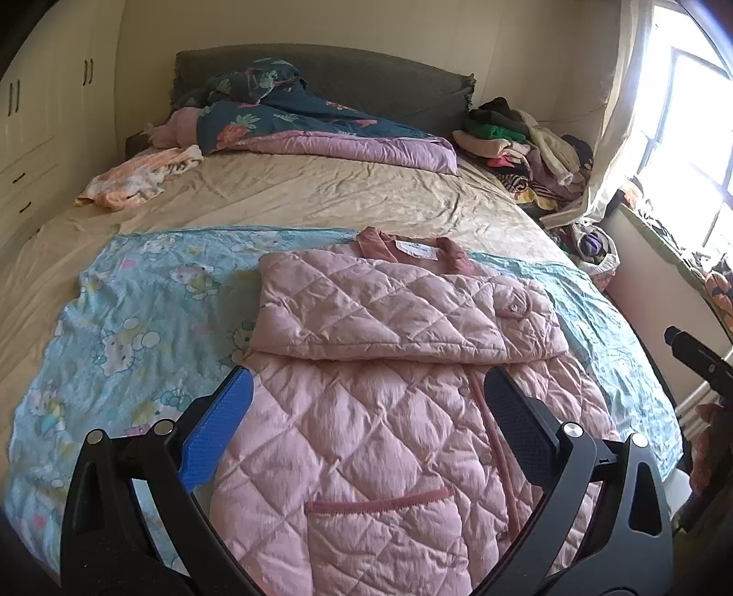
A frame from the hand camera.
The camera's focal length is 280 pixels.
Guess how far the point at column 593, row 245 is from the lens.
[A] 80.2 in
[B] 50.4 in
B

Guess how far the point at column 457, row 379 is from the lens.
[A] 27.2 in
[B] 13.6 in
B

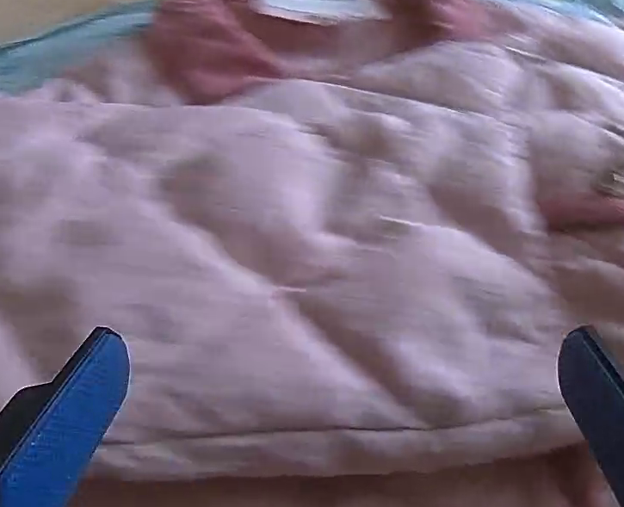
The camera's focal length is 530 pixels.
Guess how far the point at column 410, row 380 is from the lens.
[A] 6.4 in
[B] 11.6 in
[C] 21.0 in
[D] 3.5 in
A

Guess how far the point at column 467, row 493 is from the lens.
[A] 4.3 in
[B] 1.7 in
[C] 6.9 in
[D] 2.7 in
C

